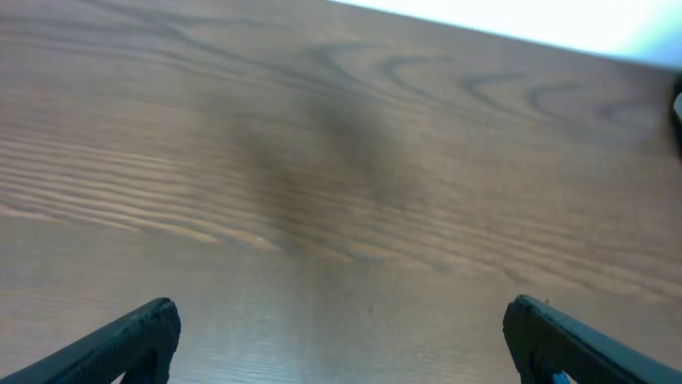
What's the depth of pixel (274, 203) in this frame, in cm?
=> 36.7
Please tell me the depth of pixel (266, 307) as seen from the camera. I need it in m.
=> 0.331
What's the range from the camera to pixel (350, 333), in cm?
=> 33.4
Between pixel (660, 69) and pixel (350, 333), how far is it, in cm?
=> 60.4
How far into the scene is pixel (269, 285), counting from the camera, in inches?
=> 13.3
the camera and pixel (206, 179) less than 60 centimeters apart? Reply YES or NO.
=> YES
